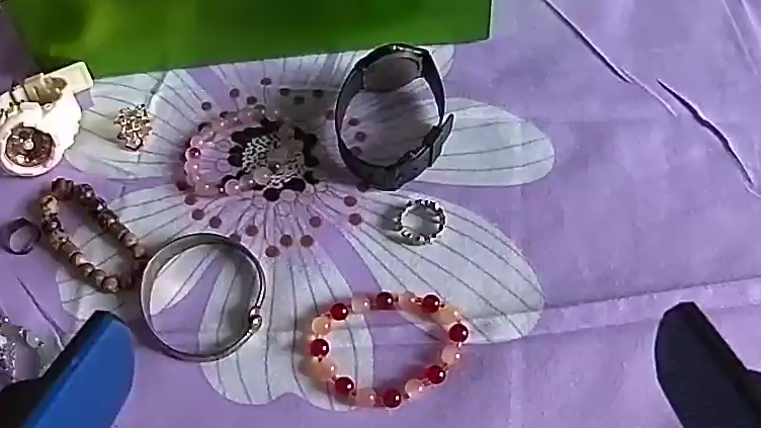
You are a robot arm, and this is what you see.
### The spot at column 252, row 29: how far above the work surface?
2.5 cm.

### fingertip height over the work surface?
12.1 cm.

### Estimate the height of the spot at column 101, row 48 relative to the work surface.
2.6 cm.

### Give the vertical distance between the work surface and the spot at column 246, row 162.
0.0 cm.

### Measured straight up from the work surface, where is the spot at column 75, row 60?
1.8 cm.

